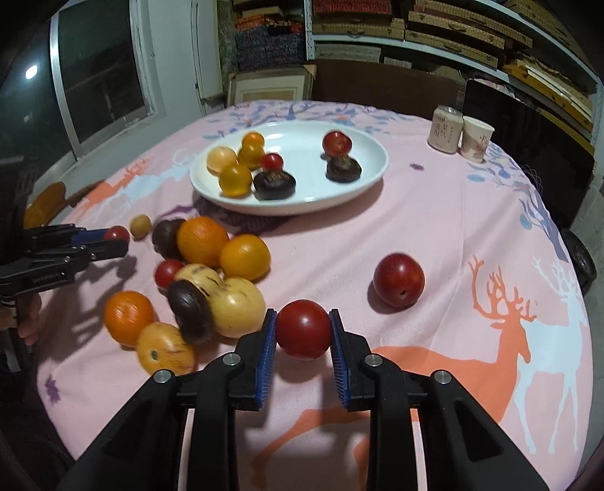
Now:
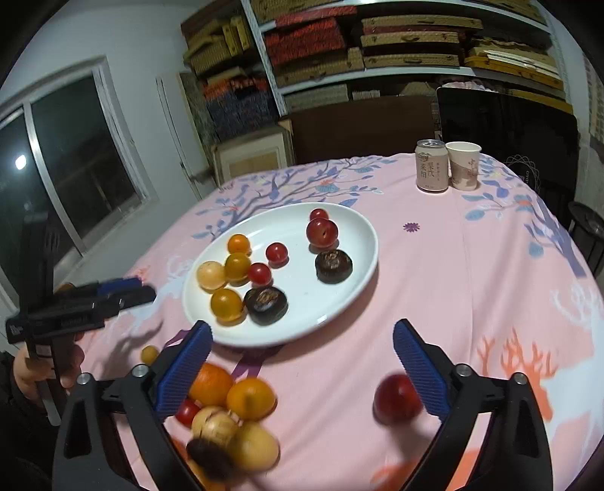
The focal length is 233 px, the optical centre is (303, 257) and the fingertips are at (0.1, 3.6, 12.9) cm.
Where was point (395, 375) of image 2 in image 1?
[398, 253]
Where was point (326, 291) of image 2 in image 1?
[333, 186]
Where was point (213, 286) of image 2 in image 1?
[222, 168]
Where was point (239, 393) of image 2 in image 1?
[234, 249]
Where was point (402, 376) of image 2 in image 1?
[404, 255]
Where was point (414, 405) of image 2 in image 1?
[414, 287]
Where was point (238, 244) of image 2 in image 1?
[254, 140]
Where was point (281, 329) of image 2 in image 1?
[287, 204]
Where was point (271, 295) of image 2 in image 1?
[283, 176]
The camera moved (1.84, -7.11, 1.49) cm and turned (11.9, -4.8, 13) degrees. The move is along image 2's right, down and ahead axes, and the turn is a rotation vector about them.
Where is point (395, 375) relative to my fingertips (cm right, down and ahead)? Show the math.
In image 1: (398, 253)
Lens distortion: too large to triangulate
Estimated depth ≈ 14.1 cm
Right of the camera ≈ 6.6 cm
Down from the camera ≈ 8.4 cm
Offset = (right, down, depth) - fingertips = (6.6, 8.4, 14.1) - (0.1, 3.6, 12.9) = (6.5, 4.8, 1.2) cm
Between the fingers? no
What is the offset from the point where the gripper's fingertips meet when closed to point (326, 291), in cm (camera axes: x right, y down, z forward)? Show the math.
In image 1: (333, 186)
Lens distortion: small
With the camera's turn undone = (333, 186) rotated by (-11.9, 4.8, -13) degrees = (340, 229)
Shift in y = 229 - 291 = -62 px
Pixels from centre = 229 - 257 = -28 px
Depth = (focal length · move down - pixels from centre · move ahead) / shift = (233 · (-7.11) - (-28) · 1.49) / (-62) = (-1656.63 - (-41.72)) / (-62) = -1614.91 / (-62) = 26.0 cm
Right of the camera = (x - centre x) · depth / focal length = (326 - 303) · 26.0 / 233 = 2.6 cm
Down from the camera = (y - centre y) · depth / focal length = (291 - 257) · 26.0 / 233 = 3.8 cm
Offset = (right, down, depth) - fingertips = (2.6, 3.8, 26.0) - (0.1, 3.6, 12.9) = (2.5, 0.2, 13.1) cm
Between the fingers? no
